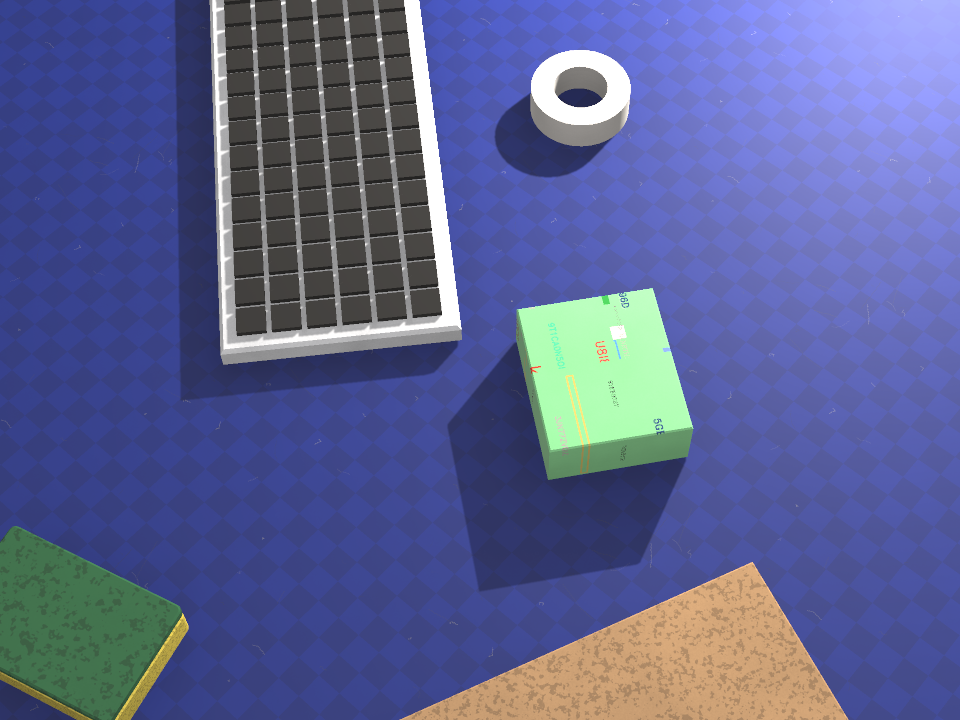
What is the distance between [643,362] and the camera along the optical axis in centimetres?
81.2

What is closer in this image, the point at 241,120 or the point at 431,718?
the point at 431,718

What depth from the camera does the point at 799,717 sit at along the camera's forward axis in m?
0.661

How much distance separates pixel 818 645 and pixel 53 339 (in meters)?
0.438

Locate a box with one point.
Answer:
(602, 384)

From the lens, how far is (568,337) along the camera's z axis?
82.1 cm

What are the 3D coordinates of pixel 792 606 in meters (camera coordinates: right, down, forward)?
(0.154, 0.121, 0.772)

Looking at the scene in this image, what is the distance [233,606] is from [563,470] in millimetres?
180

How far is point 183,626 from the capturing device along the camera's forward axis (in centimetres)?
76.1

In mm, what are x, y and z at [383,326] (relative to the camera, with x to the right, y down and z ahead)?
(-52, -18, 847)

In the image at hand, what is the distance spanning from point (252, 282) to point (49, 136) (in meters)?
0.180

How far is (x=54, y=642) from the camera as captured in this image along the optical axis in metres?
0.742

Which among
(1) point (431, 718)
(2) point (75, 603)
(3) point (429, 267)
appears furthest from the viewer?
(3) point (429, 267)

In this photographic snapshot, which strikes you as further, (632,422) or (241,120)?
(241,120)

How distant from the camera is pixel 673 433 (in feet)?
2.599

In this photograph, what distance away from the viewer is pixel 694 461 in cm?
81.6

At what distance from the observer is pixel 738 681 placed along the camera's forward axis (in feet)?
2.198

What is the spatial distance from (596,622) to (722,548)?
0.249 feet
